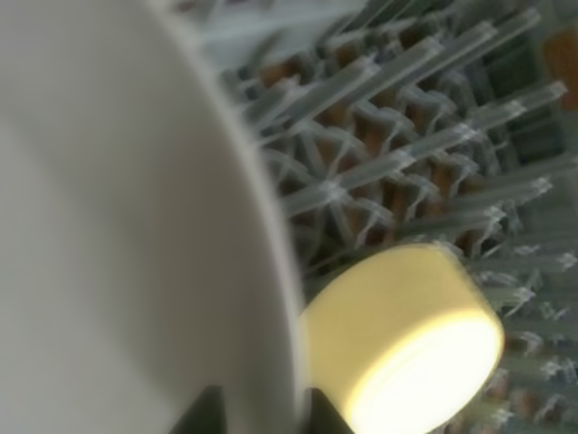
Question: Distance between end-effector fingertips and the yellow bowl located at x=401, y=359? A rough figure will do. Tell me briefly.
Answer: Close to 0.13 m.

